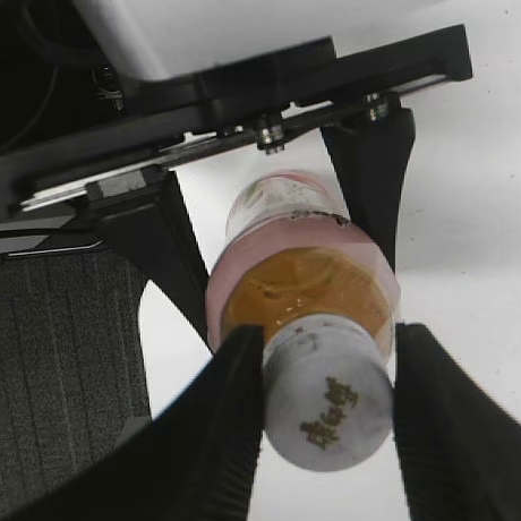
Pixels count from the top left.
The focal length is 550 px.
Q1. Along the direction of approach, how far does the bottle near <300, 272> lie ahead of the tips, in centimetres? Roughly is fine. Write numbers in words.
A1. Four centimetres.

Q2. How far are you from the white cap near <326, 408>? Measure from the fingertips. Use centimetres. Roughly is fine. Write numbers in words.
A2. One centimetre.

